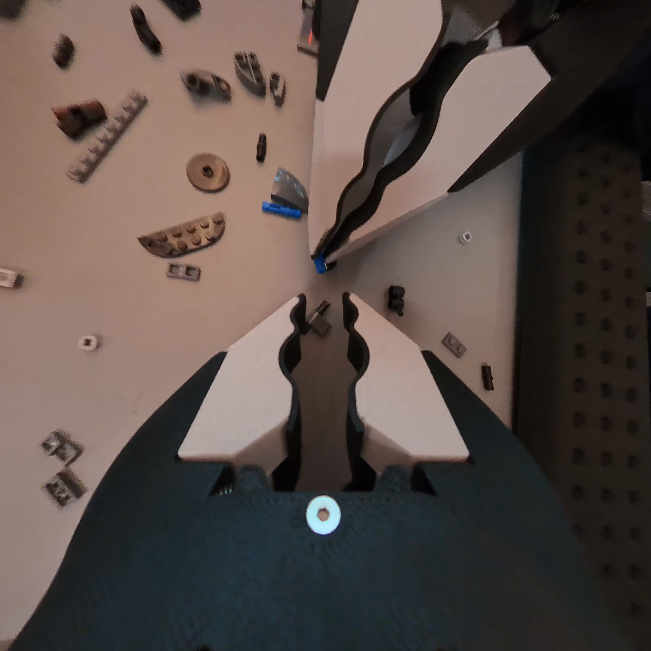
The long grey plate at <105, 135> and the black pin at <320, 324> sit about 16 centimetres from each other.
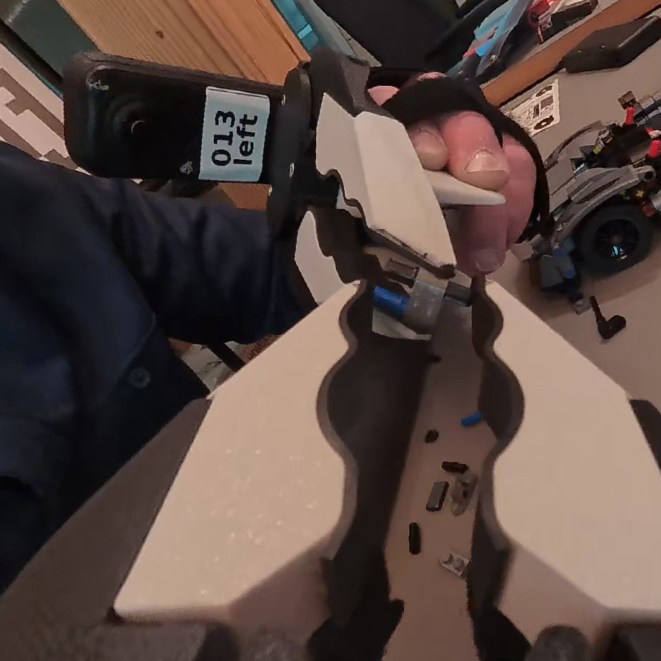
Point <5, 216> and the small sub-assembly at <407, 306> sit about 35 centimetres from each other.
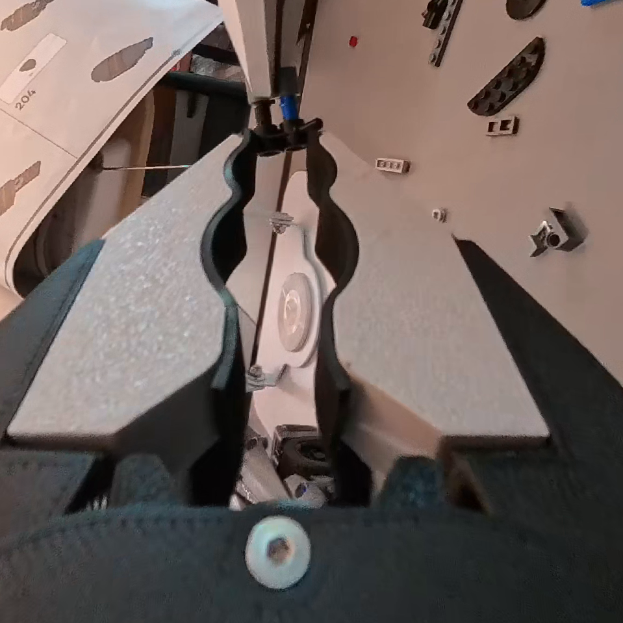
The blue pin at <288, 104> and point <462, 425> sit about 10 centimetres from each other.
